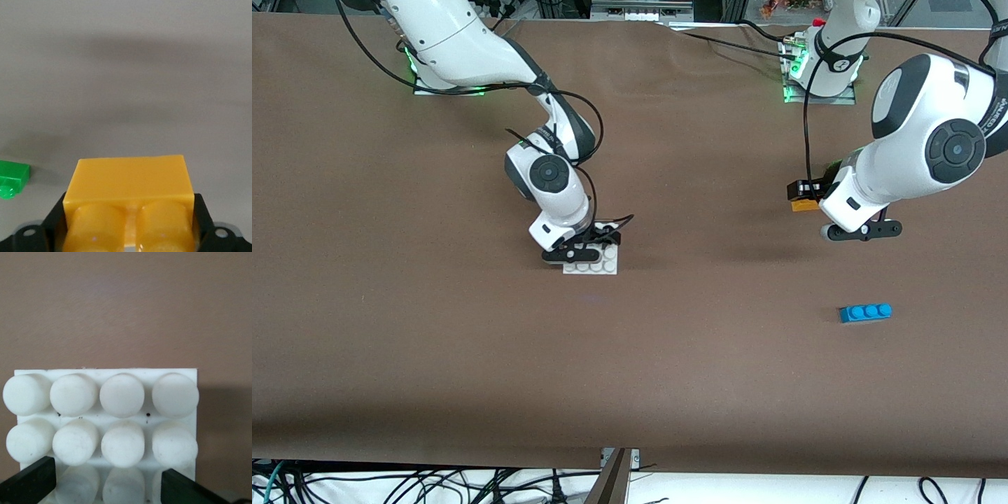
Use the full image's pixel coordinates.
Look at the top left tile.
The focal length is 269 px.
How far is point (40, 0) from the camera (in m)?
0.34
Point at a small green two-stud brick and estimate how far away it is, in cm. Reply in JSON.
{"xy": [1, 177], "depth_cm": 40.4}
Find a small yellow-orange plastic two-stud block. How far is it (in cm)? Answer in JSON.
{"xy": [129, 192], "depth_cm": 13.0}
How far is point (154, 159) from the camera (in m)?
0.16
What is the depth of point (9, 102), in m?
0.40
